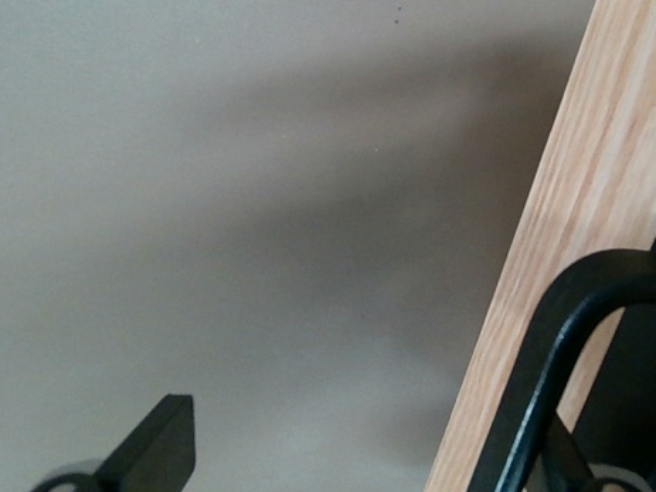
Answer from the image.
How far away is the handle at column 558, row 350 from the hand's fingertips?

2.7 inches.

